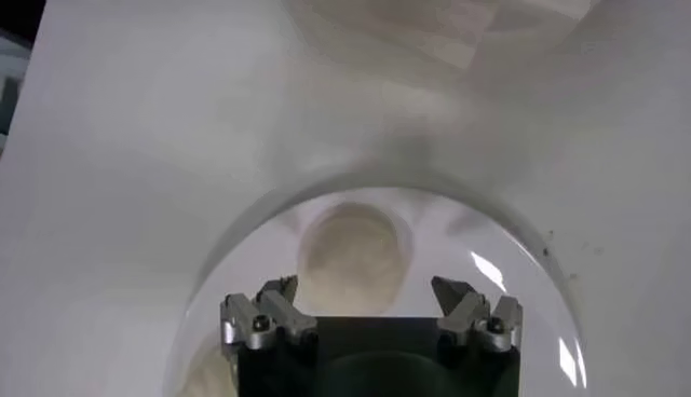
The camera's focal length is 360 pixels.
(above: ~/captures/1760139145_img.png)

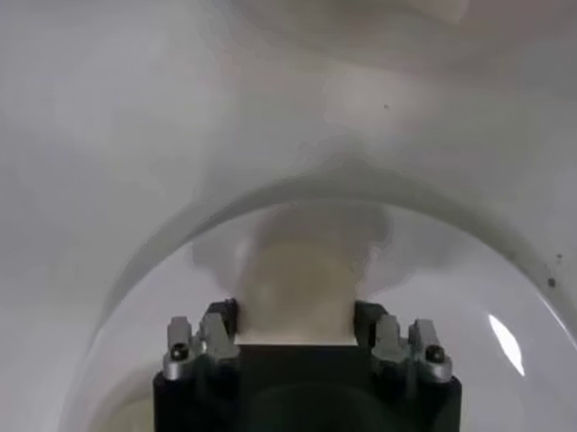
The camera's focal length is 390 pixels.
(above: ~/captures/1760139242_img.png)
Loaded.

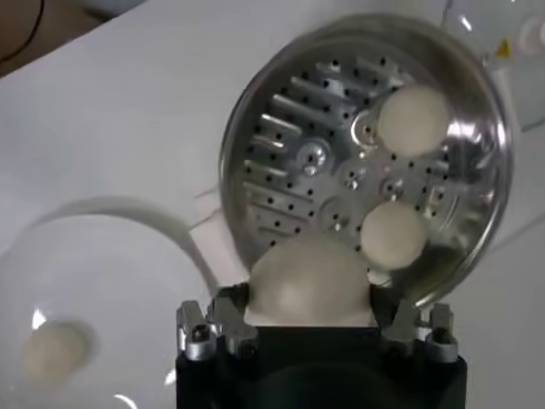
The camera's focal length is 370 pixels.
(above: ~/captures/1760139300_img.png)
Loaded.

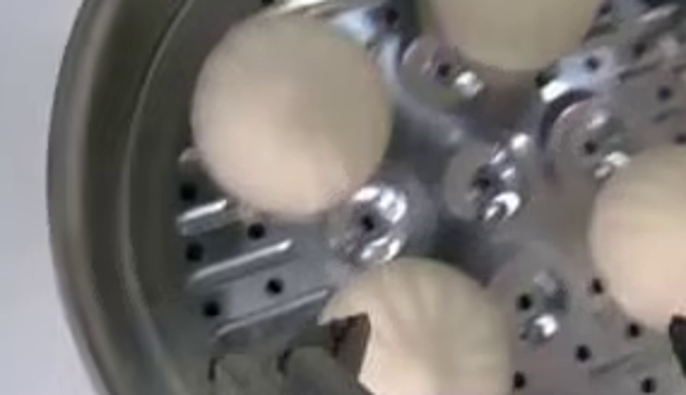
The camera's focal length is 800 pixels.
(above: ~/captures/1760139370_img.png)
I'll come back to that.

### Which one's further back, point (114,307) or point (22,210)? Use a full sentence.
Of point (114,307) and point (22,210), the one sitting further away is point (22,210).

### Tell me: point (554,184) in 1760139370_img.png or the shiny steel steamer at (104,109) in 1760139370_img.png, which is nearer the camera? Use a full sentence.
Depth-wise, of point (554,184) in 1760139370_img.png and the shiny steel steamer at (104,109) in 1760139370_img.png, the nearer is the shiny steel steamer at (104,109) in 1760139370_img.png.

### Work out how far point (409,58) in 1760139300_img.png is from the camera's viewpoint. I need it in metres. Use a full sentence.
Point (409,58) in 1760139300_img.png has a depth from the camera of 0.391 metres.

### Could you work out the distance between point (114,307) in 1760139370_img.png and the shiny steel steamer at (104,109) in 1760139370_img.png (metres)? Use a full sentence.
A straight line from point (114,307) in 1760139370_img.png to the shiny steel steamer at (104,109) in 1760139370_img.png would be 0.064 metres long.

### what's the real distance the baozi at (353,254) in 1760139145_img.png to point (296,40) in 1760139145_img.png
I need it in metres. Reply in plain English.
Straight-line distance, the baozi at (353,254) in 1760139145_img.png to point (296,40) in 1760139145_img.png: 0.182 metres.

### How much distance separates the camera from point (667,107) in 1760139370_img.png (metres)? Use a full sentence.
The distance between the lens and point (667,107) in 1760139370_img.png is 0.338 metres.

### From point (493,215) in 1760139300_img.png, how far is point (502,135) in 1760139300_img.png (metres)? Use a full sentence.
Measured in 3D, the distance from point (493,215) in 1760139300_img.png to point (502,135) in 1760139300_img.png is 0.082 metres.

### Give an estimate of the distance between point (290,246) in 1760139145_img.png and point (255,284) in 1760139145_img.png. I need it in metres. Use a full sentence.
Point (290,246) in 1760139145_img.png and point (255,284) in 1760139145_img.png sit about 0.038 metres from each other.

